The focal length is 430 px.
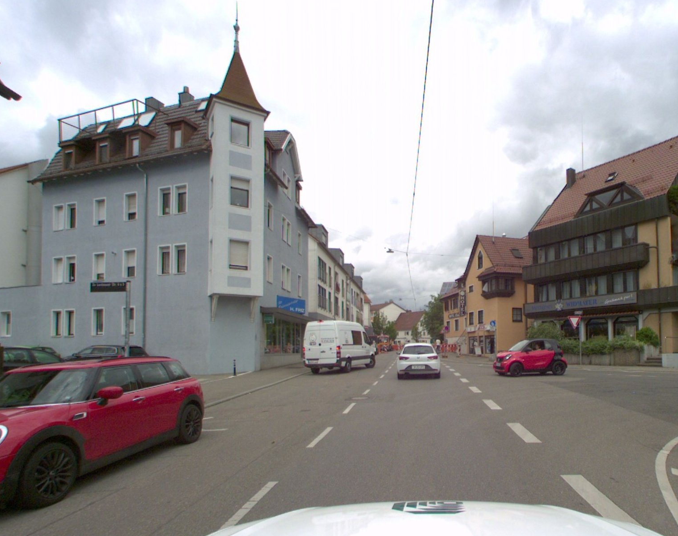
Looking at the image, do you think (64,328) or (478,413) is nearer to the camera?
(478,413)

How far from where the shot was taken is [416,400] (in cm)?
1057

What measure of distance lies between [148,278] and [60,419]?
69.8ft

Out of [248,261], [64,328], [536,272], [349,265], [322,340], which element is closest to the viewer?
[322,340]

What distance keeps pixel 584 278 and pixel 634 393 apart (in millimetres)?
20056

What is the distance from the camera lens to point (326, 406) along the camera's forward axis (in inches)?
412

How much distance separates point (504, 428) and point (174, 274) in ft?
68.9

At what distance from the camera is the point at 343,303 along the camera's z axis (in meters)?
58.4

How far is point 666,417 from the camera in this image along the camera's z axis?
7.01 meters

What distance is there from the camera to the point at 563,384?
41.1ft

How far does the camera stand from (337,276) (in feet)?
182

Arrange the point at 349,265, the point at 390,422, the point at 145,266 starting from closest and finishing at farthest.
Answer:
the point at 390,422 < the point at 145,266 < the point at 349,265

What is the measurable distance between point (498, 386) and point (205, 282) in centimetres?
1529

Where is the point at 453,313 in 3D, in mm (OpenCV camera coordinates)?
(14916, 5635, 54262)

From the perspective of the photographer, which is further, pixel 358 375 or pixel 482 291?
pixel 482 291

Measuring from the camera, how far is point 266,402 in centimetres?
1207

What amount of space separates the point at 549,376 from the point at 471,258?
28.5m

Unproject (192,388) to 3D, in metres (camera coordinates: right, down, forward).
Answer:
(-2.37, 2.01, 7.63)

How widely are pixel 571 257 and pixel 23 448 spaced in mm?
30247

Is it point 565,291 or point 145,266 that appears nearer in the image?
point 145,266

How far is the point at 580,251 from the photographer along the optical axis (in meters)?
27.9

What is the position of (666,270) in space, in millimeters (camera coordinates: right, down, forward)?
(19243, -131, 22793)

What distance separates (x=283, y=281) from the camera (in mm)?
29450
